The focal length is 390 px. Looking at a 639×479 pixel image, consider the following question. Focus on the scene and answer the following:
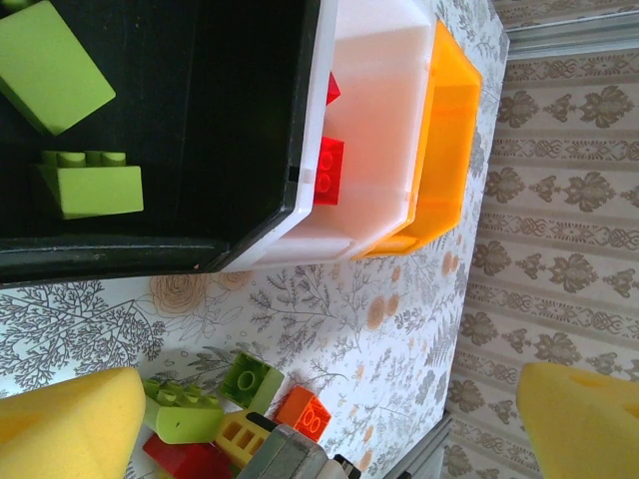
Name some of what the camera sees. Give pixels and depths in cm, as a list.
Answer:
- orange block (305, 411): 31.8 cm
- black bin (200, 110): 20.3 cm

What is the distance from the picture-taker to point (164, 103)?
198mm

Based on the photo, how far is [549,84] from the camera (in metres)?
0.69

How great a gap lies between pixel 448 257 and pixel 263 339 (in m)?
0.40

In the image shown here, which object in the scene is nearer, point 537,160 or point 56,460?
point 56,460

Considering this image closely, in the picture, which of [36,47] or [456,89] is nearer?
[36,47]

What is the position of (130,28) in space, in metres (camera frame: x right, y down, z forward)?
(-0.090, -0.099, 0.179)

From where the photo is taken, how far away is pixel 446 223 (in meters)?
0.37

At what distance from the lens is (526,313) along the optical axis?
707 millimetres

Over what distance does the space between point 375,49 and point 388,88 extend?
1.22 inches

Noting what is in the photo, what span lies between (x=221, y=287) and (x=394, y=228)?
12.7 centimetres

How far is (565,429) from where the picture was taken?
0.08 metres

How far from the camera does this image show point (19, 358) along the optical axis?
0.17 metres

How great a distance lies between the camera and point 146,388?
0.697 feet

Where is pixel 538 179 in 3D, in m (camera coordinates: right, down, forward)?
(0.389, -0.110, 0.697)

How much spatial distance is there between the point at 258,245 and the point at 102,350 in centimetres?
9.7

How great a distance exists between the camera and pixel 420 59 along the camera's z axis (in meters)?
0.26

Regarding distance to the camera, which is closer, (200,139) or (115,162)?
(115,162)
